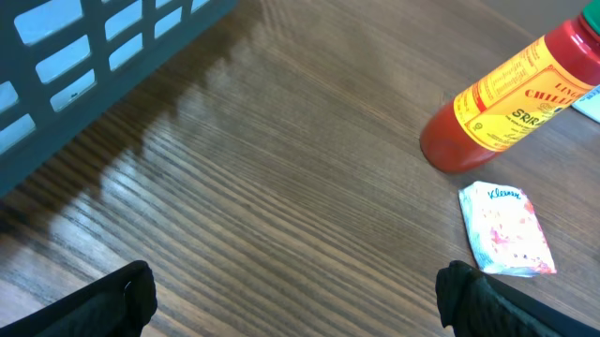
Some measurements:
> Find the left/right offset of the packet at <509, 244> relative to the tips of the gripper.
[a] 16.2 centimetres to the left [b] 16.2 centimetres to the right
[b] 16.2 centimetres to the right
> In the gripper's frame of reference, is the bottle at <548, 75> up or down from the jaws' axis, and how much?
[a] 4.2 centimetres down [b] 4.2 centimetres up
[b] 4.2 centimetres up
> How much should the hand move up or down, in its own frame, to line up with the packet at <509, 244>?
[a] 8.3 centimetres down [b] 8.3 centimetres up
[a] 8.3 centimetres down
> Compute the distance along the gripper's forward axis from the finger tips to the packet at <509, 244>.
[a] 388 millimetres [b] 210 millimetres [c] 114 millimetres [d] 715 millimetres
[c] 114 millimetres
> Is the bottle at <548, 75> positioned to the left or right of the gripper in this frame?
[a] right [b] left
[a] right
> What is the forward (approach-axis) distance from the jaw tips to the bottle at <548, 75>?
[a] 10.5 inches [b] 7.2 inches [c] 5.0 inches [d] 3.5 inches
[c] 5.0 inches
